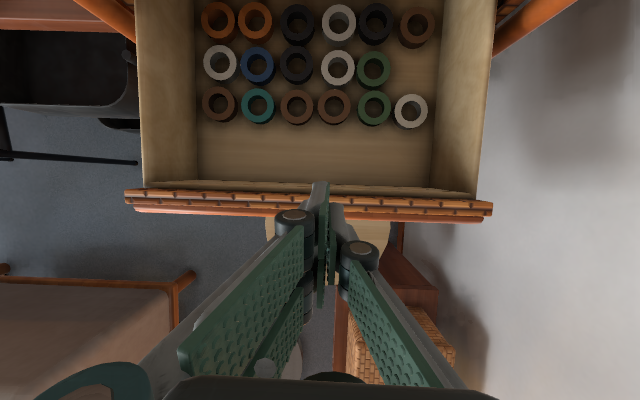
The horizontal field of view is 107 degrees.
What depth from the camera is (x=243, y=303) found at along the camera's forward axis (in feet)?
0.217

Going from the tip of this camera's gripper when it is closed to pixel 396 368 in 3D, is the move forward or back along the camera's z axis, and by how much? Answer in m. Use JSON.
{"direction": "back", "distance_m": 0.100}

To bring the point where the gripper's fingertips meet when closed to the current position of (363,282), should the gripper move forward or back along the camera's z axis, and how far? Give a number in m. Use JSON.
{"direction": "back", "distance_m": 0.075}

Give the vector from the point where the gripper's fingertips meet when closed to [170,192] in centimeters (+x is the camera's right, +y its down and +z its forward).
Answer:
(-15.7, -2.8, 6.7)

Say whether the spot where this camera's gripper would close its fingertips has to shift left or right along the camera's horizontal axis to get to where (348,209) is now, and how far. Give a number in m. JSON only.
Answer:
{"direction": "right", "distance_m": 0.024}

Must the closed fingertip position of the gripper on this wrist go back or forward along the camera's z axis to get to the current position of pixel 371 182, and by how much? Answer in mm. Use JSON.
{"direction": "forward", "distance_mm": 181}

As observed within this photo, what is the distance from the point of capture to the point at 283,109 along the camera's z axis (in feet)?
1.087

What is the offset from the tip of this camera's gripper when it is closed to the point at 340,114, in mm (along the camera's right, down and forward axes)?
(23, -140, 157)

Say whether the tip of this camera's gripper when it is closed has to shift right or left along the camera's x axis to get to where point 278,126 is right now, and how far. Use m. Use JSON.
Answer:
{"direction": "left", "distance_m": 0.066}

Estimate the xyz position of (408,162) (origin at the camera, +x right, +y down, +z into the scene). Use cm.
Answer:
(13.1, -5.6, 35.2)

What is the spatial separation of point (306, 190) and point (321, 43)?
226 mm

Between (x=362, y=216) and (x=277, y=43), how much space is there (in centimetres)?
27.5

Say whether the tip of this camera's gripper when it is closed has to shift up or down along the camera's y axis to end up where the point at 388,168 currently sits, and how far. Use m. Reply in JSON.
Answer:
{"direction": "up", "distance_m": 0.068}

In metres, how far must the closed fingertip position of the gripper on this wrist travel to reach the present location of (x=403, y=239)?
0.925

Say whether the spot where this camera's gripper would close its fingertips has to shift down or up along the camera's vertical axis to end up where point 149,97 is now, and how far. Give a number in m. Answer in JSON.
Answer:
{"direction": "up", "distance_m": 0.131}

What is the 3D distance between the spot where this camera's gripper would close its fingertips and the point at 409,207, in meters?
0.108

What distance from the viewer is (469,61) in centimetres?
26.5

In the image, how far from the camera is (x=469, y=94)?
0.263 meters

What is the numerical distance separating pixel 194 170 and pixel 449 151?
352 mm

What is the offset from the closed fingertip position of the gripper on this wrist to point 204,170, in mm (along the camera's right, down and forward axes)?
(-179, -65, 183)
